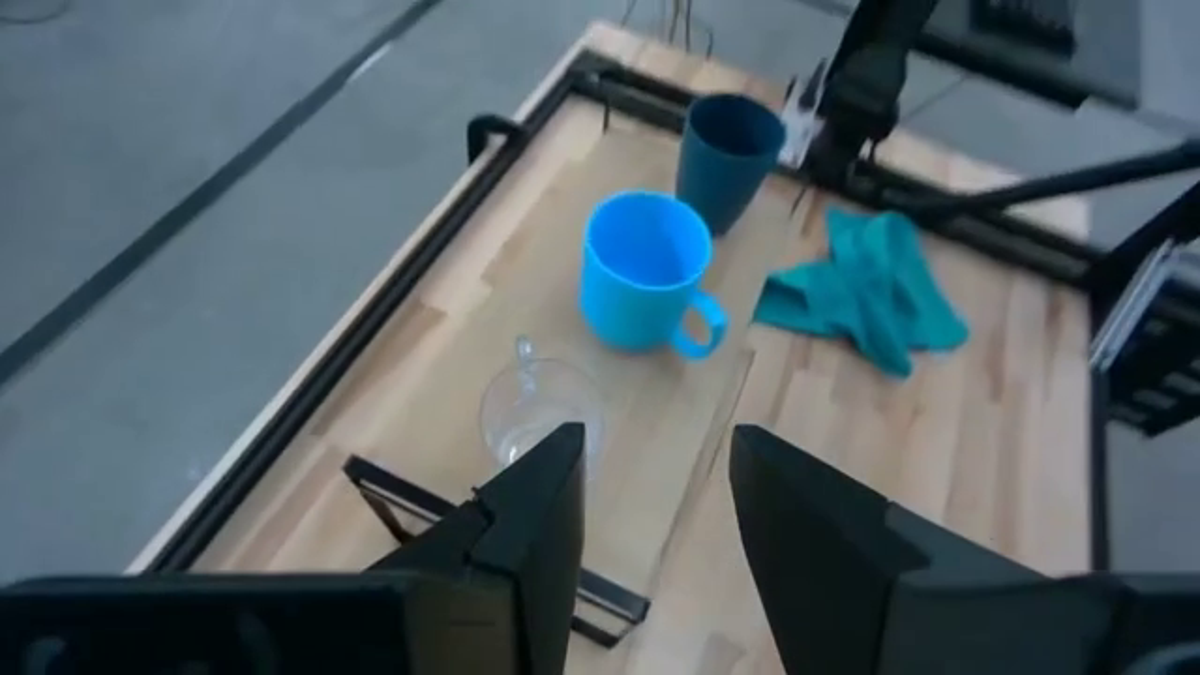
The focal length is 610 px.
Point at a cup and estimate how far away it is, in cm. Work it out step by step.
Location: (647, 242)
Opposite edges: (650, 347), (661, 193)
Apparent size = sqrt((661 - 650)**2 + (347 - 193)**2) = 154 px
True size ~ 11.3 cm
Depth = focal length * true size / apparent size = 610 * 11.3 / 154 = 44.8 cm
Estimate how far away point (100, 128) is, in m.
1.801
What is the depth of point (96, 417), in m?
1.350
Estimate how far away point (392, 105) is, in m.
1.973
